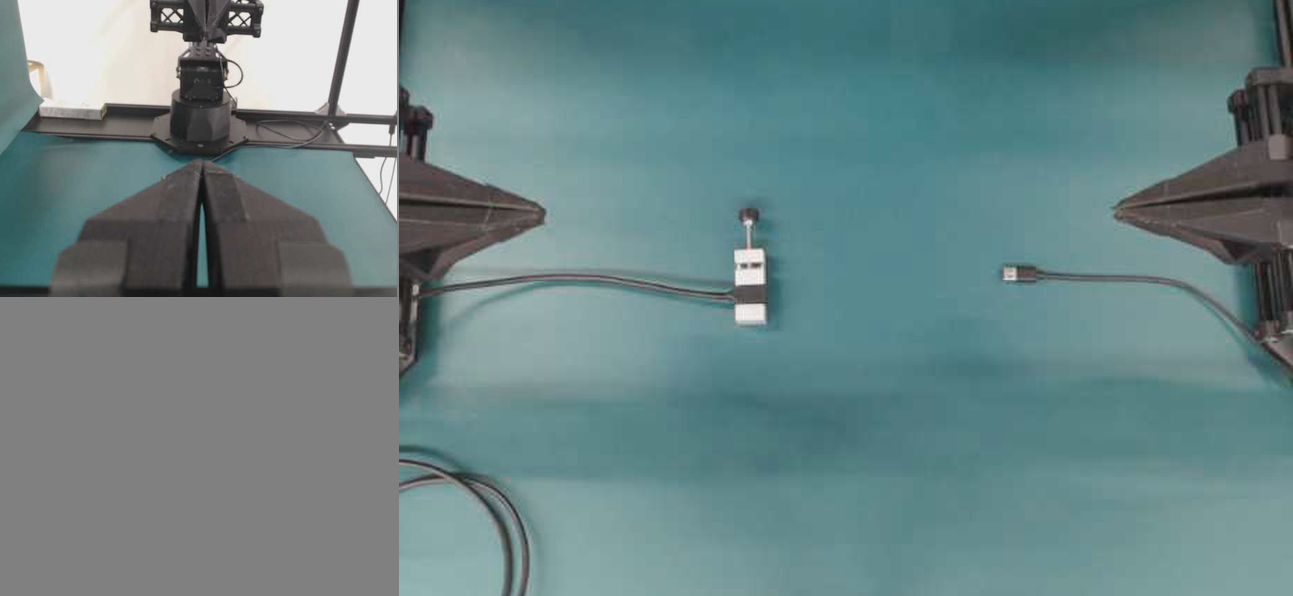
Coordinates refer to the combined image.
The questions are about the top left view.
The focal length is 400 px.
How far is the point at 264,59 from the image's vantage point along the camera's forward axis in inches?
45.43

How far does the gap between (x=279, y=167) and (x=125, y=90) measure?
0.655 meters

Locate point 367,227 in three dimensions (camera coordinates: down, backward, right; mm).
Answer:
(123, -602, 268)

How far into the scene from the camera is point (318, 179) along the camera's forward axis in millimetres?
720

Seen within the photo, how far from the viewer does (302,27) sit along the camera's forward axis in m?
1.100

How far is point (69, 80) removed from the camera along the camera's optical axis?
1.237m

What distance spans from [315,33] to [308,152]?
45.4 centimetres

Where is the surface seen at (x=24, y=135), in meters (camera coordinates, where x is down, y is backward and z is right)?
(-0.023, -0.839, -0.356)

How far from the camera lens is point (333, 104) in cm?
102.1

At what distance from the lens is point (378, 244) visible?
567mm

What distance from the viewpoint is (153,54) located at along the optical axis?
3.877 feet

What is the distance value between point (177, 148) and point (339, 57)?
1.643 ft

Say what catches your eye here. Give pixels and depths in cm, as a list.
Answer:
- black rail (81, 124): 91.2 cm

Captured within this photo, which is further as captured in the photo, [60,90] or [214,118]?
[60,90]

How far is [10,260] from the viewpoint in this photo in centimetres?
51.5

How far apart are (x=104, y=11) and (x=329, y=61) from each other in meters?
0.663

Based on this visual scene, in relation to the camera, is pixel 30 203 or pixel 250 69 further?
pixel 250 69

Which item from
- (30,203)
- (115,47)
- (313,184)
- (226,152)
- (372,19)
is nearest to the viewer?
(30,203)
